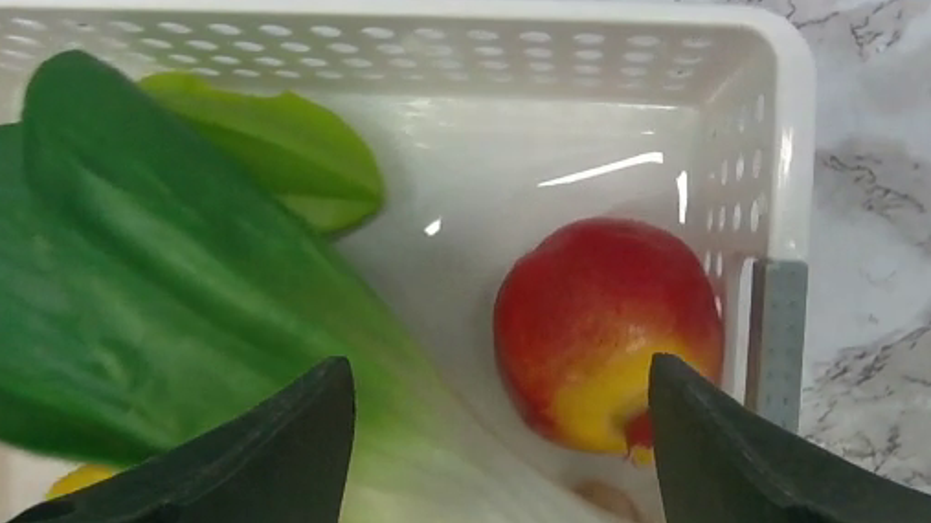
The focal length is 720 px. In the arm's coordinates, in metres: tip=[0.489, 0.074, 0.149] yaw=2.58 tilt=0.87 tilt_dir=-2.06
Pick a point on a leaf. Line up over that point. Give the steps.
Leaf: at (305, 155)
Going straight down, the gripper lands at: (524, 344)
Offset right in the image ≈ -0.071 m
Offset up in the image ≈ 0.059 m
Image right, in the arm's axes = (cos(yaw), sin(yaw)) = (cos(2.58), sin(2.58)) = (-0.846, 0.533)
Image up, in the arm's axes = (-sin(yaw), cos(yaw)) = (-0.533, -0.846)
Move = offset right · image right + offset up · image up = -0.071 · (-0.846, 0.533) + 0.059 · (-0.533, -0.846) = (0.029, -0.088) m
Goal = tip + move = (0.489, 0.074) + (0.029, -0.088) = (0.518, -0.014) m
Distance to move = √(0.029² + (-0.088)²) = 0.093 m
Lined up already (within 0.02 m)? 0.093 ≥ 0.02, so no
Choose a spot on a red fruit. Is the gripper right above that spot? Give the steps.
Red fruit: at (610, 292)
Going straight down, the gripper lands at: (524, 344)
Offset right in the image ≈ 0.024 m
Offset up in the image ≈ 0.014 m
Image right, in the arm's axes = (cos(yaw), sin(yaw)) = (cos(2.58), sin(2.58)) = (-0.846, 0.533)
Image up, in the arm's axes = (-sin(yaw), cos(yaw)) = (-0.533, -0.846)
Move = offset right · image right + offset up · image up = 0.024 · (-0.846, 0.533) + 0.014 · (-0.533, -0.846) = (-0.028, 0.001) m
Goal = tip + move = (0.489, 0.074) + (-0.028, 0.001) = (0.461, 0.075) m
Distance to move = √((-0.028)² + 0.001²) = 0.028 m
Lined up (within 0.02 m)? 0.028 ≥ 0.02, so no
